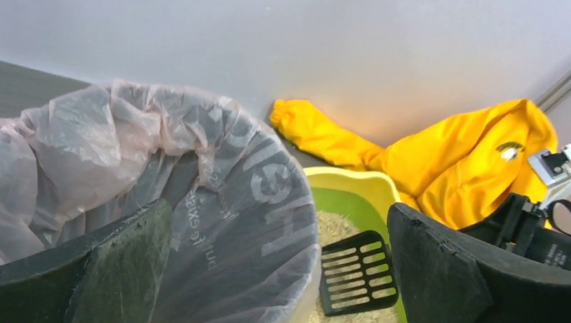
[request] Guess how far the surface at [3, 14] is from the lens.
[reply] 56.1 cm.
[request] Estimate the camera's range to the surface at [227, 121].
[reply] 32.3 cm.
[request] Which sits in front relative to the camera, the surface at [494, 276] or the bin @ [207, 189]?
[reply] The surface at [494, 276].
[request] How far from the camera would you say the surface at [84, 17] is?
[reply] 58.4 cm.
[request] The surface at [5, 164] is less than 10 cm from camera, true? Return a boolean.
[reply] False
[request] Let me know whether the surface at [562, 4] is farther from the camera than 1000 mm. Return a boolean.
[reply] False
